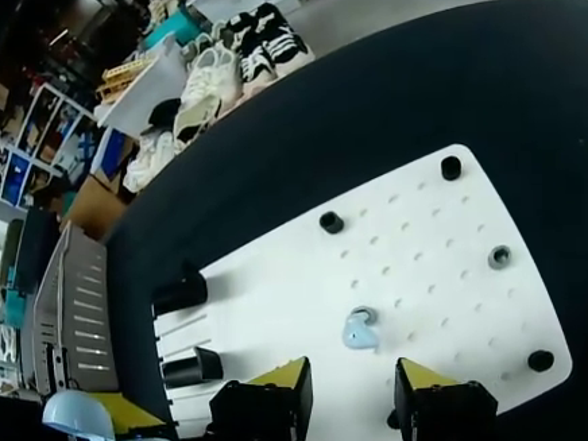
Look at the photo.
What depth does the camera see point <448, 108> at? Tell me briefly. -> 7.0 inches.
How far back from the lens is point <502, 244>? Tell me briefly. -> Its depth is about 4.8 inches.
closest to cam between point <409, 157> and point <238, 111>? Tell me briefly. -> That would be point <409, 157>.
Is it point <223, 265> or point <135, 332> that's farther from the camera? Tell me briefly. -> That's point <135, 332>.
